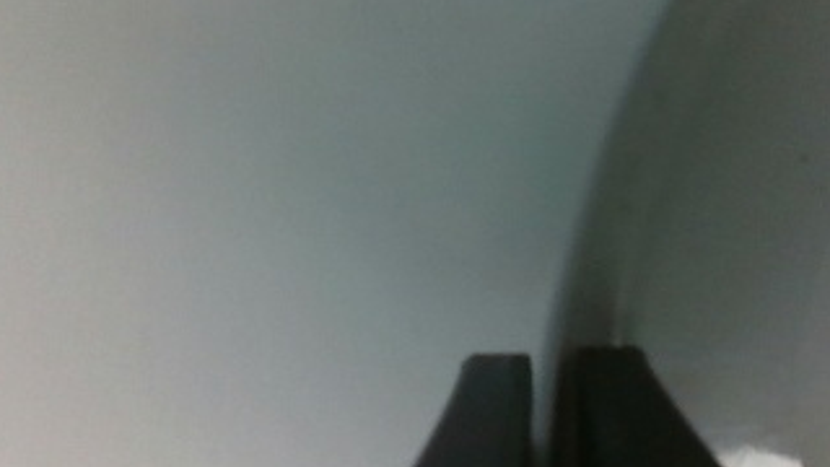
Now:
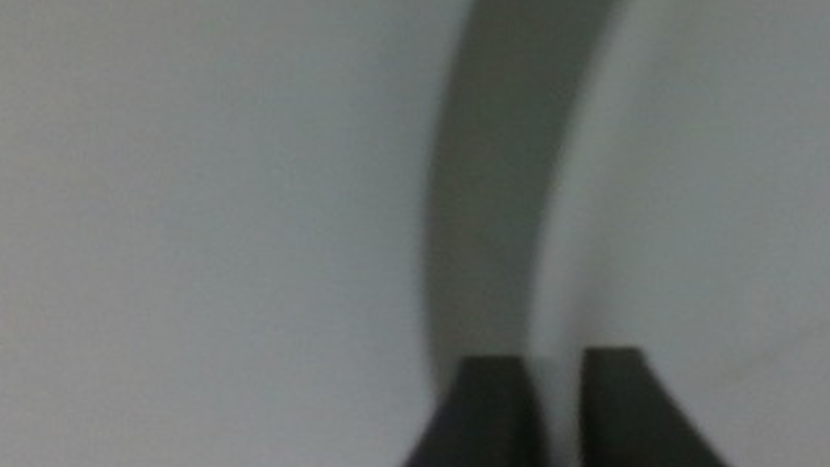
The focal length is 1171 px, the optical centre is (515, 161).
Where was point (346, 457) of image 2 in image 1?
out of view
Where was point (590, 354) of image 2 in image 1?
on the gripper
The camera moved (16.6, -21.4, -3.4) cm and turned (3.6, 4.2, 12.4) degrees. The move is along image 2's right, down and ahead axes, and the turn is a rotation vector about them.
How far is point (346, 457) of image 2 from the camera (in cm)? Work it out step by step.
Match in image 1: out of view, so can't triangulate
Depth by eye ≈ 17.7 cm
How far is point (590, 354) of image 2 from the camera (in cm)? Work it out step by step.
Match in image 1: it moves with the camera, so can't triangulate
Depth by eye ≈ 11.4 cm
